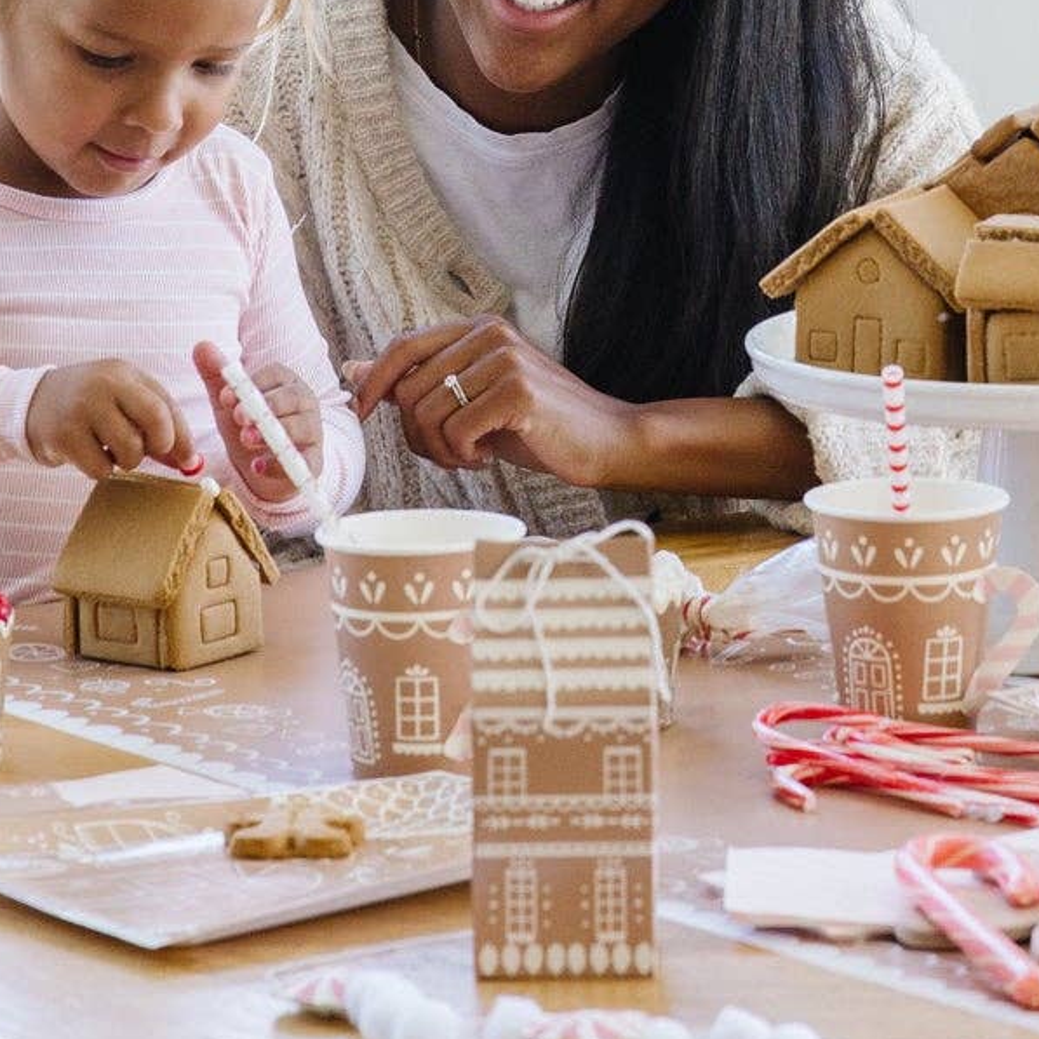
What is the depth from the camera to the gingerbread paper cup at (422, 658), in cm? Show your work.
Opposite edges: (420, 509), (420, 769)
Real size across the view ~ 10.6 cm
Apparent size = 769 - 509 = 260 px
Focal length ~ 8200 px
Distance = focal length * real size / apparent size = 8200 * 10.6 / 260 = 334.3 cm
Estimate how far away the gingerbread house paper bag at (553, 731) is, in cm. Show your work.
Opposite edges: (564, 542), (564, 977)
Real size across the view ~ 16.5 cm
Apparent size = 977 - 542 = 435 px
Distance = focal length * real size / apparent size = 8200 * 16.5 / 435 = 311.0 cm
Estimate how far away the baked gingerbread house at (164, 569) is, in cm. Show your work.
Opposite edges: (54, 569), (277, 569)
Real size across the view ~ 9.7 cm
Apparent size = 277 - 54 = 223 px
Distance = focal length * real size / apparent size = 8200 * 9.7 / 223 = 356.7 cm
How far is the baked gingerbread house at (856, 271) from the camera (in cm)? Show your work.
Opposite edges: (763, 283), (955, 283)
Real size across the view ~ 8.4 cm
Apparent size = 955 - 763 = 192 px
Distance = focal length * real size / apparent size = 8200 * 8.4 / 192 = 358.8 cm
